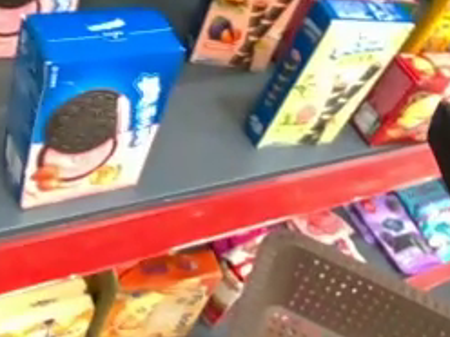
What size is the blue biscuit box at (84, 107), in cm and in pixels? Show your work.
True size ≈ 10.6 cm
Edge pixels: (9, 107), (164, 107)
Apparent size = 164 - 9 = 155 px
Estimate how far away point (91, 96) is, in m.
0.381
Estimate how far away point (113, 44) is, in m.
0.372
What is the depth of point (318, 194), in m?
0.568
